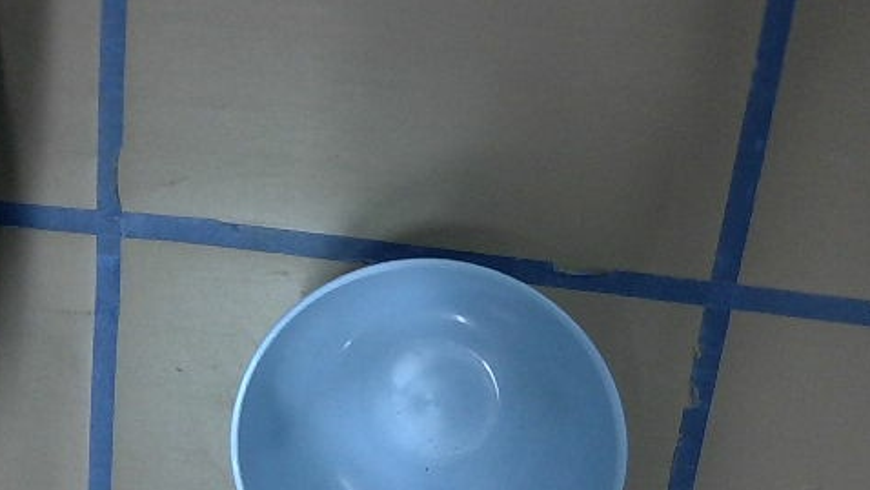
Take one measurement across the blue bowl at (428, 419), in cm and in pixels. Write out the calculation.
Physical span ≈ 13.4 cm
Edges: (232, 444), (625, 444)
Span in pixels = 625 − 232 = 393 px
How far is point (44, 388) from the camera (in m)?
0.355
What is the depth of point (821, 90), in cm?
30.4
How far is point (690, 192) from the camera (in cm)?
31.6
